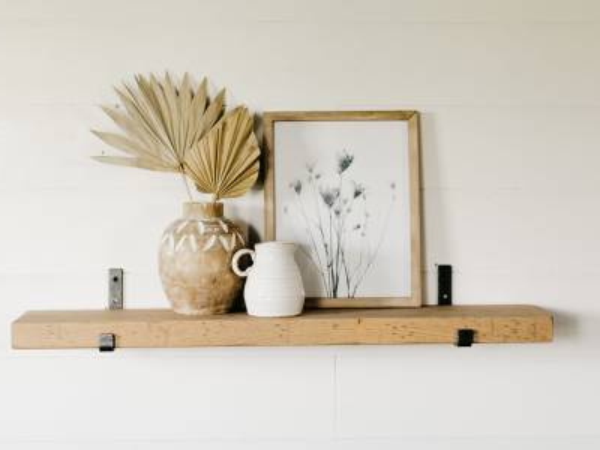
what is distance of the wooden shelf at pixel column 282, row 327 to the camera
Approximately 179.6 centimetres.
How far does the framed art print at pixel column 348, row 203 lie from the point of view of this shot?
It's roughly 196.8 centimetres from the lens.
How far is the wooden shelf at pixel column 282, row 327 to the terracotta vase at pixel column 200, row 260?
My estimate is 23.2 centimetres.
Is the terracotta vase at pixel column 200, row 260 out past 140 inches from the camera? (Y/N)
N
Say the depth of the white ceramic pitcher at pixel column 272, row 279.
181.8 centimetres, roughly.
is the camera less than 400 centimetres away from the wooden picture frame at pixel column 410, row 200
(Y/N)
Y
